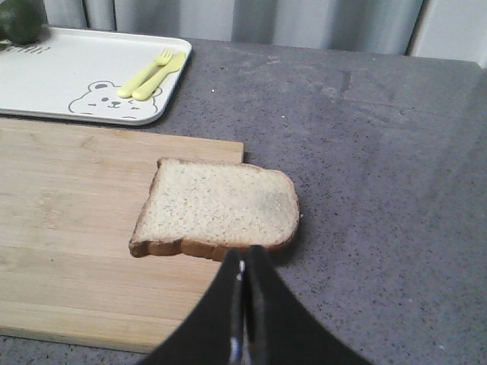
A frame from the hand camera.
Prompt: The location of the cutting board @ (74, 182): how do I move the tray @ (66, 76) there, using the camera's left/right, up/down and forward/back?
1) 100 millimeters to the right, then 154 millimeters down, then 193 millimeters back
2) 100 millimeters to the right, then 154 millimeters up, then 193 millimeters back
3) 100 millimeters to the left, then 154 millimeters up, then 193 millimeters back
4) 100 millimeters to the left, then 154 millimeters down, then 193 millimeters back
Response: 1

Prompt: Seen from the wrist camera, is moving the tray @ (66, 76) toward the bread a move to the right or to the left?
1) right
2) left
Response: 1

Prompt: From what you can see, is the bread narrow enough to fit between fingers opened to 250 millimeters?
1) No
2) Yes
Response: 2

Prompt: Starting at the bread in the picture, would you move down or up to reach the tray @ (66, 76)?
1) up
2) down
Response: 1

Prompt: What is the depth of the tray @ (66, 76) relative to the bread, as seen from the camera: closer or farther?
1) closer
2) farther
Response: 2

